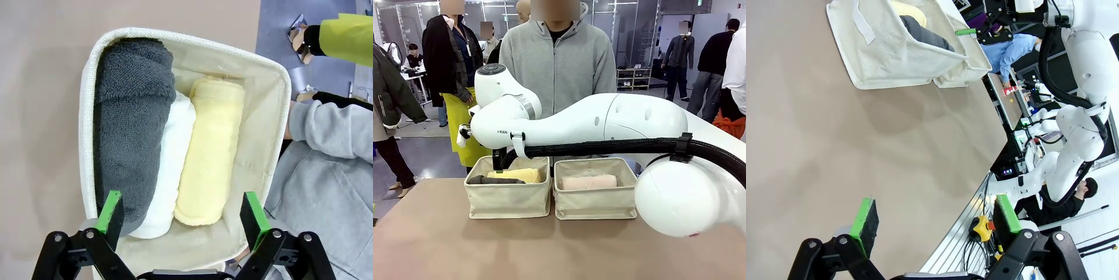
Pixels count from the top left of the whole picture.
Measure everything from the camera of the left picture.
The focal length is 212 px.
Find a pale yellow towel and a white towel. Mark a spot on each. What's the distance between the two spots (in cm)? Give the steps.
Pale yellow towel: at (206, 152), depth ≈ 27.2 cm
White towel: at (166, 176), depth ≈ 25.9 cm
Gap across the image ≈ 5.8 cm
Depth gap = 27.2 - 25.9 = 1.3 cm
Distance = √(gap across the image² + depth gap²) = √(5.8² + 1.3²) = 5.9 cm
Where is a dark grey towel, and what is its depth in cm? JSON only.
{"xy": [131, 127], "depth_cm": 17.0}
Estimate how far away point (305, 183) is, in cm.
38.0
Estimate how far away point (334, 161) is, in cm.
35.2
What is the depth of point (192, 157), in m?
0.273
